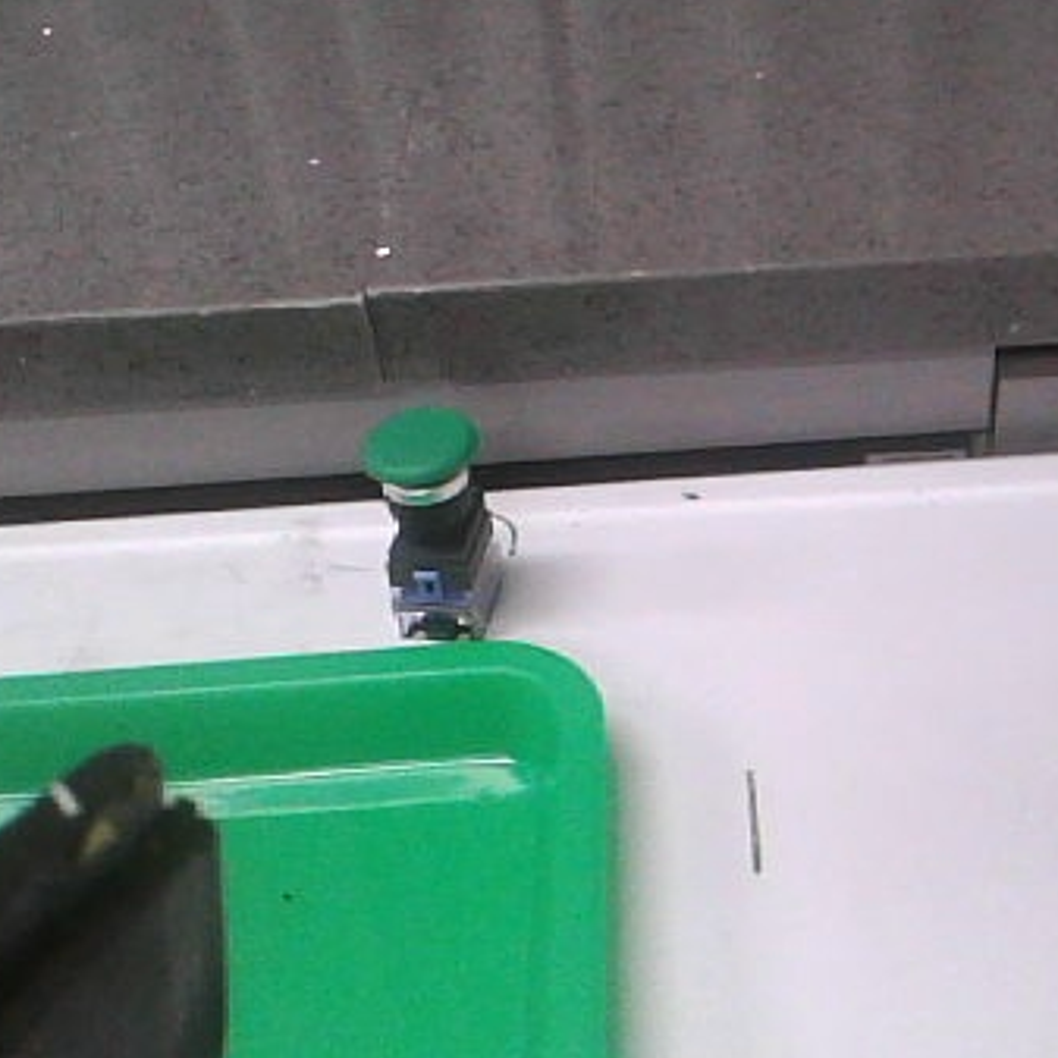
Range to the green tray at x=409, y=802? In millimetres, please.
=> Roughly 466 mm.
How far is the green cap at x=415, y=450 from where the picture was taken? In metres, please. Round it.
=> It's roughly 0.50 m from the lens.
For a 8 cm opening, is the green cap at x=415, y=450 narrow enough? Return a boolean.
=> True
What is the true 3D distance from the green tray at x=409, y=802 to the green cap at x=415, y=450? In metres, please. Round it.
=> Roughly 0.11 m in a straight line.
